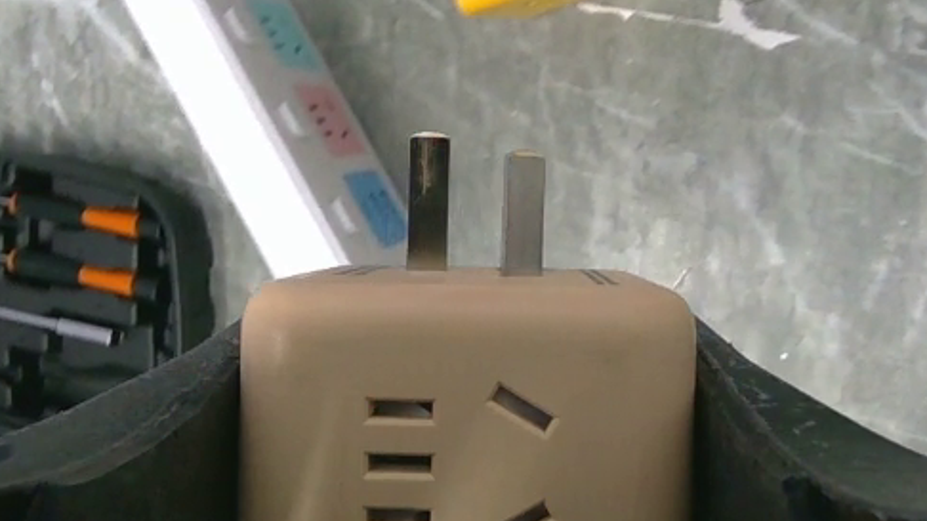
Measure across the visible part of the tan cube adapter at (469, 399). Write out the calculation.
Physical span: about 5.6 cm
Edge pixels: (242, 398), (691, 401)
Span in pixels = sqrt((691 - 242)^2 + (401 - 398)^2) = 449 px
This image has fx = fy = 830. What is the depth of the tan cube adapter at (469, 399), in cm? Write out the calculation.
Depth = focal length * physical span / span in pixels = 830 * 5.6 / 449 = 10.4 cm
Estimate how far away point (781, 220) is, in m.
0.33
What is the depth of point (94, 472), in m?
0.07
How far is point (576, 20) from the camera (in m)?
0.34
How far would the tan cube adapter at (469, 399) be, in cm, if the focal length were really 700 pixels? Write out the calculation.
Depth = focal length * physical span / span in pixels = 700 * 5.6 / 449 = 8.7 cm
